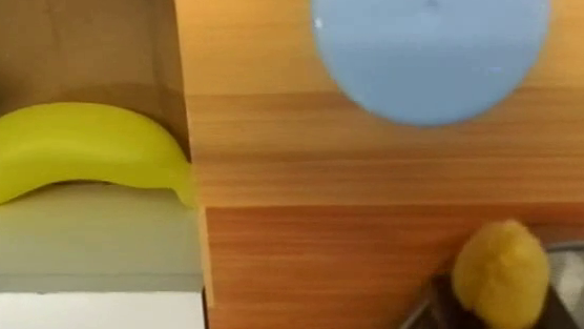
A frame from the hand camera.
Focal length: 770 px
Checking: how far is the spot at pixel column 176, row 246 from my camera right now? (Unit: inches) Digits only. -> 10.0
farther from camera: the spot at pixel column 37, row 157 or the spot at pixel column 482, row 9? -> spot at pixel column 37, row 157
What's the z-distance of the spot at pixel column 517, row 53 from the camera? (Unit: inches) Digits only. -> 4.9
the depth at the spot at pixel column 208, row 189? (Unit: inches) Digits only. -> 8.3
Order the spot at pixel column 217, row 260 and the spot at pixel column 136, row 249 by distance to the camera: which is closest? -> spot at pixel column 217, row 260
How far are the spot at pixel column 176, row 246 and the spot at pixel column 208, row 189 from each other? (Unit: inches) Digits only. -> 2.0
